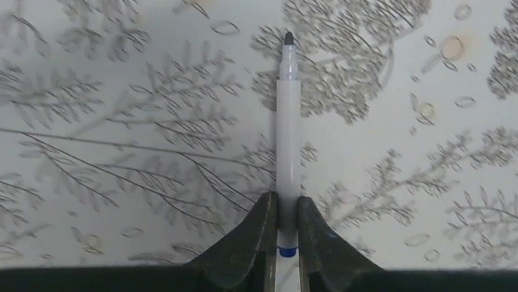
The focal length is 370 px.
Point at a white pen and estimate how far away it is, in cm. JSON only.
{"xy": [289, 142], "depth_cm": 14.1}
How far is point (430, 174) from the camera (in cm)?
15.6
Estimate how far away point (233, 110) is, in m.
0.141
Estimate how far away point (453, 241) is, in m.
0.166
